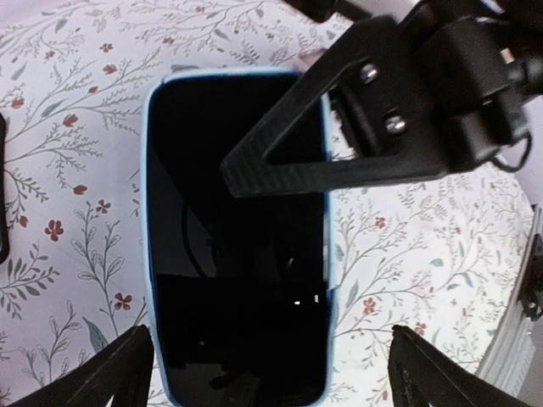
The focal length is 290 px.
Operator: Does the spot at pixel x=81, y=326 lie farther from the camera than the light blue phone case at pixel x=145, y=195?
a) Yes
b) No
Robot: a
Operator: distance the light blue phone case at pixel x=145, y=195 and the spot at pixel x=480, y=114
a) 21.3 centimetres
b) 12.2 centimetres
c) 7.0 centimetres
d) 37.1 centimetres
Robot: b
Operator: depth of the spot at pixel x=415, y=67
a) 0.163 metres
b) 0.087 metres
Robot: b
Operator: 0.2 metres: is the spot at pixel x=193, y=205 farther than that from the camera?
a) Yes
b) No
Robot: b
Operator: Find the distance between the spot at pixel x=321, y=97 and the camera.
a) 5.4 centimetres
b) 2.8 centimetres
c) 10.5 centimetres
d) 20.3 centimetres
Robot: c
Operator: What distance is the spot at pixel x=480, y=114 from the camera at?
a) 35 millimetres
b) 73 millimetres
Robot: b
